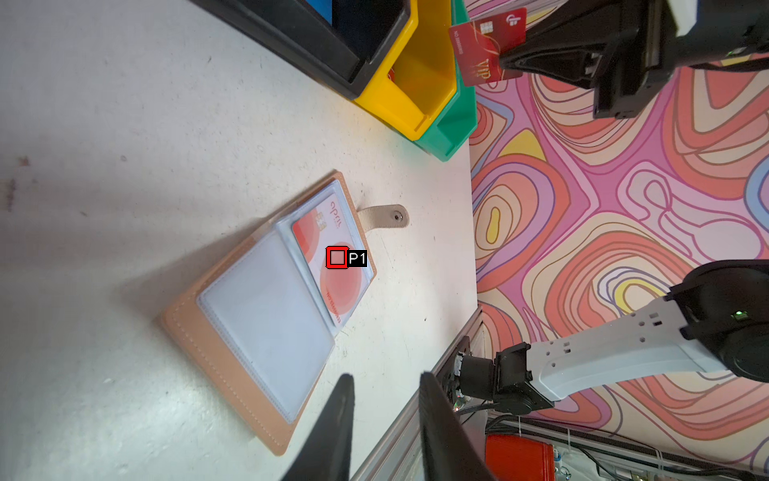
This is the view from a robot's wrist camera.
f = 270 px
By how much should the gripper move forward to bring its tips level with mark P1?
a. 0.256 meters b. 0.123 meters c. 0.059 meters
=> b
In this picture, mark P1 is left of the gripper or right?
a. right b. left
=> b
